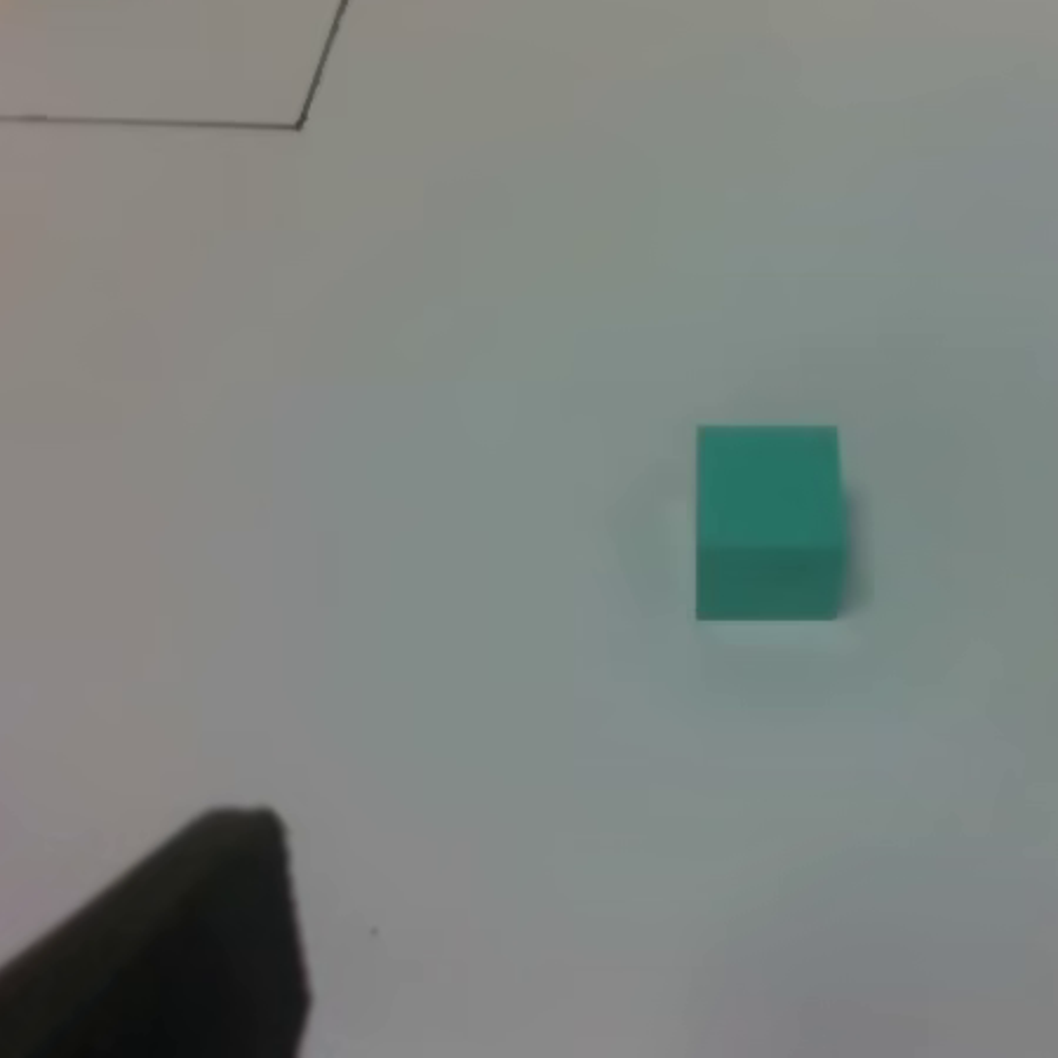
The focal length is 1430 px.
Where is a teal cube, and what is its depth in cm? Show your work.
Pixel: (774, 516)
Edges: (772, 426), (772, 619)
Apparent size = 619 - 426 = 193 px
Actual size ≈ 5.4 cm
Depth = focal length * actual size / apparent size = 1430 * 5.4 / 193 = 40.0 cm
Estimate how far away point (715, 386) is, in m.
0.460
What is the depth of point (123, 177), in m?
0.507
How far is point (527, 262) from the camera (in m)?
0.491
